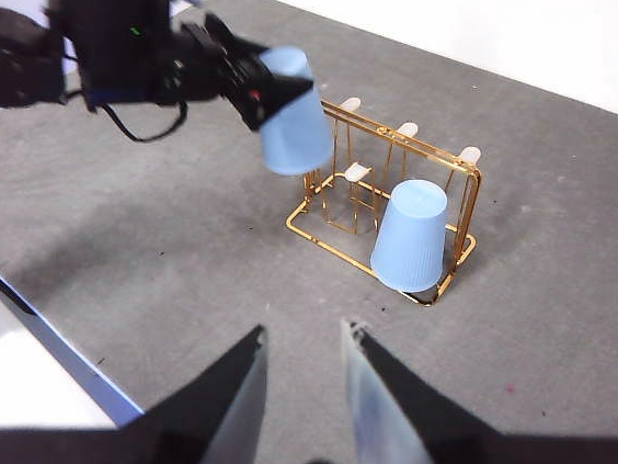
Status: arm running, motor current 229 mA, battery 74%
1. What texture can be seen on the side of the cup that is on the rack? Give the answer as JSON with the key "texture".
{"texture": "fine vertical ridges"}
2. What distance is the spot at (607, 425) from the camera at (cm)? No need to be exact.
The depth is 48 cm.
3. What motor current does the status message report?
229 mA
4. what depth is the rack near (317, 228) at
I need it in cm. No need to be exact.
That's 66 cm.
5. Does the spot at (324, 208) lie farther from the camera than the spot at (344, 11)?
no
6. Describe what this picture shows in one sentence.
A black robotic gripper holds a light blue cup beside a gold wire rack that has another light blue cup hanging upside down on it, seen from a camera with blurry gripper fingers at the bottom edge.
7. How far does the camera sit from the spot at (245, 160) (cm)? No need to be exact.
That's 76 cm.
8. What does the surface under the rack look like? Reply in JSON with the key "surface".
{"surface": "flat, dark grey"}
